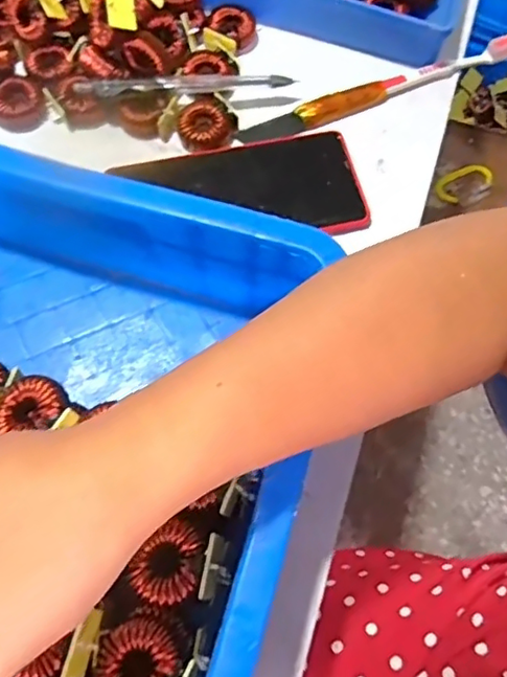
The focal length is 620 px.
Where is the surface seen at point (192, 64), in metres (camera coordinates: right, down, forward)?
(-0.044, -0.197, 0.430)

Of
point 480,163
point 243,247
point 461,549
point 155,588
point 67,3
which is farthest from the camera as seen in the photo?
point 461,549

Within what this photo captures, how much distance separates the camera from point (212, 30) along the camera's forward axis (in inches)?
17.05

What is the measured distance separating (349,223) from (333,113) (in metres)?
0.085

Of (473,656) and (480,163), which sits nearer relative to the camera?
(473,656)

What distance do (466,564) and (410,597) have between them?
0.053 meters

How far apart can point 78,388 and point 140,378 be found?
0.113 ft

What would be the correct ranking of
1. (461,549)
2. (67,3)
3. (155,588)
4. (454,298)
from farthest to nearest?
1. (461,549)
2. (67,3)
3. (155,588)
4. (454,298)

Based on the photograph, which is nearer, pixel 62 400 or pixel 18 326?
pixel 62 400

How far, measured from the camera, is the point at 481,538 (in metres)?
0.989

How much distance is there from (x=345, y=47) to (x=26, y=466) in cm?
40.8

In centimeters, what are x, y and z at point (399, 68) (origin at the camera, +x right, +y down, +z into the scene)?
(10.9, -20.1, 44.3)

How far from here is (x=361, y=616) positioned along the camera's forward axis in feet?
1.471

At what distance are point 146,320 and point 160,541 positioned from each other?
0.138 meters

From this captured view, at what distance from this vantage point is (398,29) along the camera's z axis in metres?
0.428

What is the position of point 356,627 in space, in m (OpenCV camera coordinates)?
(0.071, 0.196, 0.442)

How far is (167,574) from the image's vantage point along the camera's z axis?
0.281 metres

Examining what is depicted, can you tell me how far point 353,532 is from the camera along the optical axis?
39.72 inches

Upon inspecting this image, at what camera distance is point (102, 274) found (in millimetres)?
385

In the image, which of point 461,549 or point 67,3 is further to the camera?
point 461,549

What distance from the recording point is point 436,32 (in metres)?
0.414

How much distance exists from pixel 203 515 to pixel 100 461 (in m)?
0.119

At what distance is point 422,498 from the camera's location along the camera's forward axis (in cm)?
102.8
